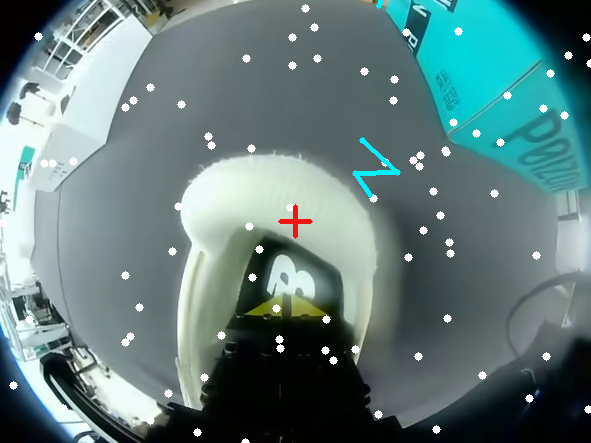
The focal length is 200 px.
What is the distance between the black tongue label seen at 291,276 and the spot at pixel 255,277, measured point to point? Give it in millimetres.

Approximately 17mm.

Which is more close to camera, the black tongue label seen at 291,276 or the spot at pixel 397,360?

The black tongue label seen at 291,276.

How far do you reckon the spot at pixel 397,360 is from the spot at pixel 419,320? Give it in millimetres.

Approximately 46mm.

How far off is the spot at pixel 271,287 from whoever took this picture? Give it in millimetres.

Approximately 88mm.

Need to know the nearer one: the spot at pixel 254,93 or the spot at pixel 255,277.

The spot at pixel 255,277.

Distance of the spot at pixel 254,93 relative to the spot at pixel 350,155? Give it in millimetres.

Approximately 106mm.

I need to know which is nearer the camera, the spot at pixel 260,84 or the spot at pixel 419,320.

The spot at pixel 419,320.

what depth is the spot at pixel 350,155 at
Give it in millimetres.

Approximately 141mm.

